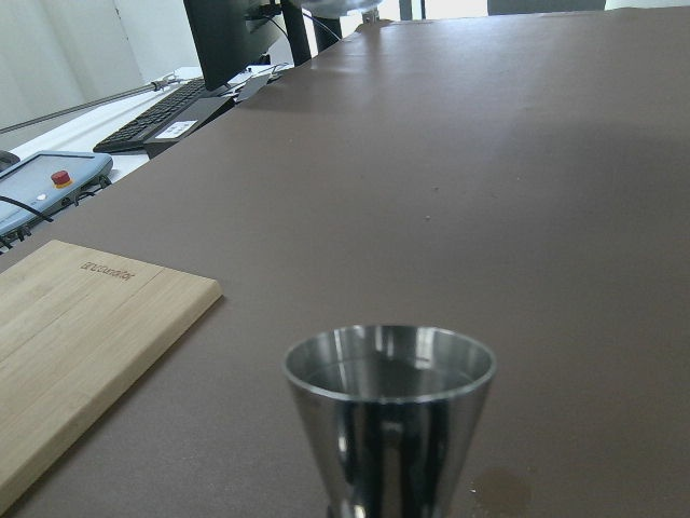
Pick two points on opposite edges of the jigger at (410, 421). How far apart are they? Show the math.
Physical span ≈ 3.9 cm
Edge pixels: (302, 421), (477, 421)
Span in the image = 477 − 302 = 175 px
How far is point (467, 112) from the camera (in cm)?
70.3
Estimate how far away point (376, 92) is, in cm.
83.5
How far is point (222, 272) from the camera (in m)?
0.48
